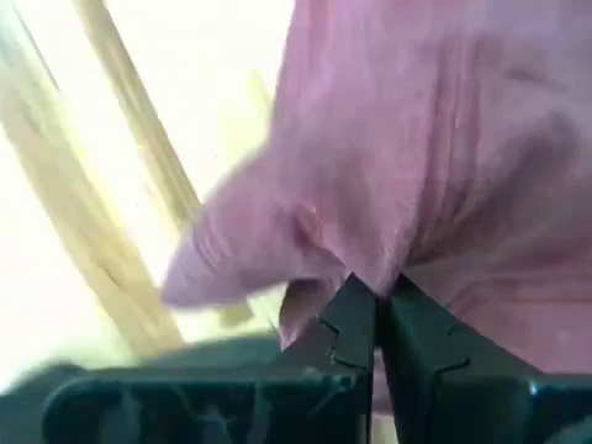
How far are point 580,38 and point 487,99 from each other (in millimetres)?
59

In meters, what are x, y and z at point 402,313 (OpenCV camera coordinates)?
(0.021, 0.018, 0.076)

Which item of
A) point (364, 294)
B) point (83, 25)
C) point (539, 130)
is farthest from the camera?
point (83, 25)

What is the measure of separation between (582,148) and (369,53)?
83mm

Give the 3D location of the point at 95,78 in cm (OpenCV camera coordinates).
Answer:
(-9.9, -7.2, 21.0)

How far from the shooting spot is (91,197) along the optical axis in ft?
0.725

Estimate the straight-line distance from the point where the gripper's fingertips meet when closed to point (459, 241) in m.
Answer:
0.034

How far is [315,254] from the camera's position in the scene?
0.121 m

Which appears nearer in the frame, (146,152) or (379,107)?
(379,107)

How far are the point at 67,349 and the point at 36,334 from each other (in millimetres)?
21

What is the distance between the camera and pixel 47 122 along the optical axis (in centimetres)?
22.1

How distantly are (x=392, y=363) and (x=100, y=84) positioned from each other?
200mm

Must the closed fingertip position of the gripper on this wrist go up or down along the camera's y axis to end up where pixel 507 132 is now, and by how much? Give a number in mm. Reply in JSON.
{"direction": "up", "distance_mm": 49}

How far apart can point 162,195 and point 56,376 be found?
0.126 meters

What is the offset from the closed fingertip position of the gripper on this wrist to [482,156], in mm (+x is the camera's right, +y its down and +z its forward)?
(38, -41, 13)

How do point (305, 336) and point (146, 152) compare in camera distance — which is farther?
point (146, 152)

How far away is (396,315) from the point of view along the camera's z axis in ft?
0.255

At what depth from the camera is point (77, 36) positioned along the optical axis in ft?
0.686

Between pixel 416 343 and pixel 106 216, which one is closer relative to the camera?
pixel 416 343

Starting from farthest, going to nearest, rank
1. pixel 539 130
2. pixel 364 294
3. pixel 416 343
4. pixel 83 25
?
pixel 83 25
pixel 539 130
pixel 364 294
pixel 416 343

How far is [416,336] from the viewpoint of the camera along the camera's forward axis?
67 mm

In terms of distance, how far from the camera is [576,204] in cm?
12.8

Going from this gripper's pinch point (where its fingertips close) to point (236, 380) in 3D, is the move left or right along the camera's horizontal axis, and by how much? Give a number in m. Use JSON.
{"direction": "left", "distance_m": 0.027}

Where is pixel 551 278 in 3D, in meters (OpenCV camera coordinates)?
(0.087, 0.019, 0.127)

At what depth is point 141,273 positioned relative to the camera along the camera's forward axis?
0.220m

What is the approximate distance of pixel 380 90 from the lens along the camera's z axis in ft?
0.449
